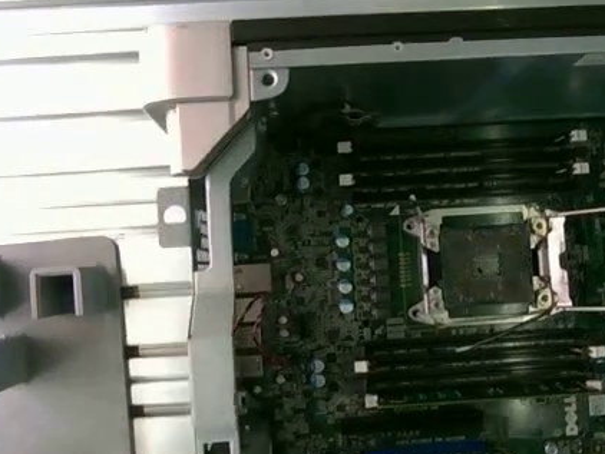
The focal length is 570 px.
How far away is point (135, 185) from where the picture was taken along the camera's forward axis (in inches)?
14.95

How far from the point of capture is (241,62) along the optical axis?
0.710 ft

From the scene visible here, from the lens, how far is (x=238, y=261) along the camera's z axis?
350 mm

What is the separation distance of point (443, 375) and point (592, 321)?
0.340 ft

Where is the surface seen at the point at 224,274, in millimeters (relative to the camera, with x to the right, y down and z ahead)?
(-31, 19, 224)

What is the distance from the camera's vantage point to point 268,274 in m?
0.328

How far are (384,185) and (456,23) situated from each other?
15.2 centimetres

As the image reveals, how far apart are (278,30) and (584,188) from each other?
24.9cm

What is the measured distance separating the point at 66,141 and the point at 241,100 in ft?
0.699

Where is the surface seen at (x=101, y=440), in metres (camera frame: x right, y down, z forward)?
(-0.131, 0.139, 0.362)

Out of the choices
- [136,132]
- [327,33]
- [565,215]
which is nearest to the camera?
[327,33]

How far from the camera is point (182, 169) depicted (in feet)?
0.704

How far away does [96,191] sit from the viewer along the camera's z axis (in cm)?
37.9

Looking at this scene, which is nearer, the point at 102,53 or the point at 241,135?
the point at 241,135

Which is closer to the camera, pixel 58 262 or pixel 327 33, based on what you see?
pixel 327 33

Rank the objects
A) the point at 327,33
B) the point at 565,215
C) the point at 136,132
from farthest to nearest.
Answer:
the point at 136,132 → the point at 565,215 → the point at 327,33

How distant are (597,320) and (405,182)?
152 millimetres

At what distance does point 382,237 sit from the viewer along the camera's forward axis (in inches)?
13.90

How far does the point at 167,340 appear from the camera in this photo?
373mm

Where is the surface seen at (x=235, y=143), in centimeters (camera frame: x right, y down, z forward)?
(-2.6, -3.3, 22.7)

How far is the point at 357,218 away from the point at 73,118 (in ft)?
0.658

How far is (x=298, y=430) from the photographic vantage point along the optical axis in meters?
0.350

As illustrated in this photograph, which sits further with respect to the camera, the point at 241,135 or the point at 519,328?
the point at 519,328
